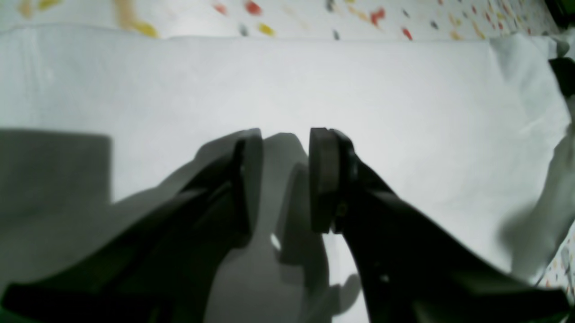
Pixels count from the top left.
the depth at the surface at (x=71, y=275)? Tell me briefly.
Depth: 49 mm.
